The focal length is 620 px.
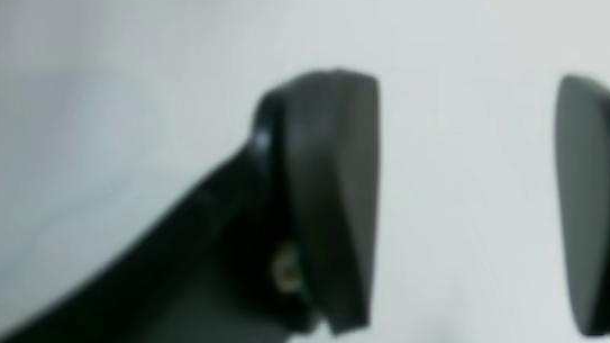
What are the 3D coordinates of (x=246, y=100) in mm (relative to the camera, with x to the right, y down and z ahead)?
(-17, -22, 204)

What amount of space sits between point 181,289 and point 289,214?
0.020 metres

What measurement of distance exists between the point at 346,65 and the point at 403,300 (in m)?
0.080

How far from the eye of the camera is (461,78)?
19.6 cm

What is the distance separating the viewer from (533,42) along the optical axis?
0.633ft

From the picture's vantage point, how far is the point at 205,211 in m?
0.087

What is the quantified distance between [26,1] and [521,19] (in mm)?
150

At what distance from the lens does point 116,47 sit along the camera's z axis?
20.5 centimetres

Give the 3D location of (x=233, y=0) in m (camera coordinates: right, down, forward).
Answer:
(-0.020, -0.053, 0.200)

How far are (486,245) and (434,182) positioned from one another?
2.9 centimetres

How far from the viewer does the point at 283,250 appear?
0.094 metres

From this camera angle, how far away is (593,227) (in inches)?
3.35

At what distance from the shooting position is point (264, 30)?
0.201m

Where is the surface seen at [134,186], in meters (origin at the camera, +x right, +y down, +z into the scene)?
(-0.050, 0.004, 0.210)

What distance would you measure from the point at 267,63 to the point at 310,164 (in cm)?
12.0

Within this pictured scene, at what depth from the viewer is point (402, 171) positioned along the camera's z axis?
20.2 centimetres

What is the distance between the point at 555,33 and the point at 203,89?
114 millimetres

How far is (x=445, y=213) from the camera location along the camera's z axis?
202 mm
